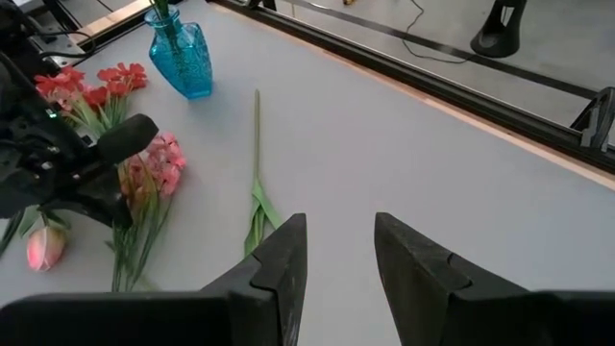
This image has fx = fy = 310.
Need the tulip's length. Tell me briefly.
I'd put the tulip at 4.8cm.

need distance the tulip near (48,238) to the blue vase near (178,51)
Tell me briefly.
About 28.5cm, straight-line.

